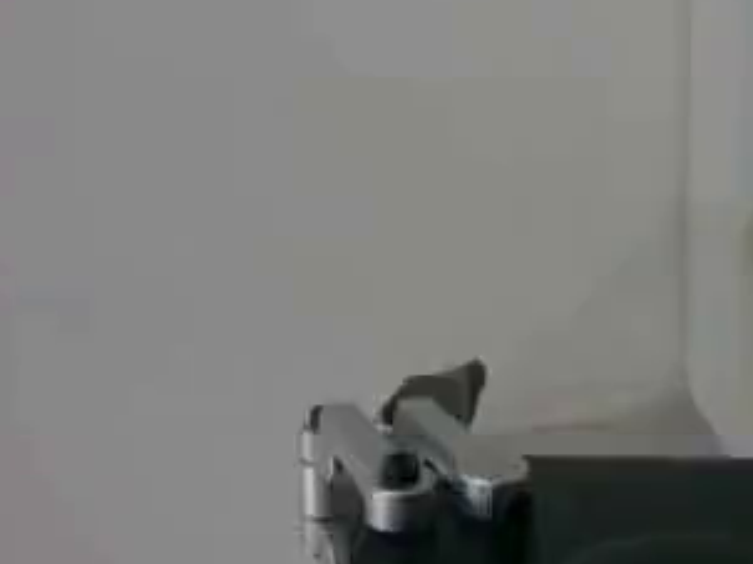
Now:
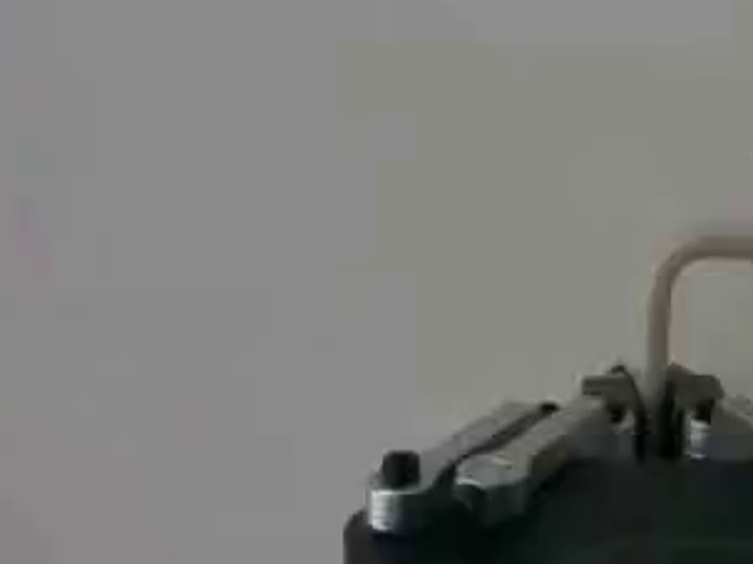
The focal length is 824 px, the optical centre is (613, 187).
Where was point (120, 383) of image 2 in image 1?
out of view
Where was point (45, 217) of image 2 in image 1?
out of view
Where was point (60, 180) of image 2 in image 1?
out of view
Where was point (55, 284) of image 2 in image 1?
out of view
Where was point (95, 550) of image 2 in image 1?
out of view
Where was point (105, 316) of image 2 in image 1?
out of view
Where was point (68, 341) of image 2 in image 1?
out of view
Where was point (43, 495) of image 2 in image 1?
out of view
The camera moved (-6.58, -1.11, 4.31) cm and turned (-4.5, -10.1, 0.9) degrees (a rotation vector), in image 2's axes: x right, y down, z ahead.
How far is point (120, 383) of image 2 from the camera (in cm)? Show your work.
Match in image 1: out of view, so can't triangulate
Depth by eye ≈ 51.9 cm
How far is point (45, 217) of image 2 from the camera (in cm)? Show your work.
Match in image 1: out of view, so can't triangulate
Depth by eye ≈ 51.3 cm
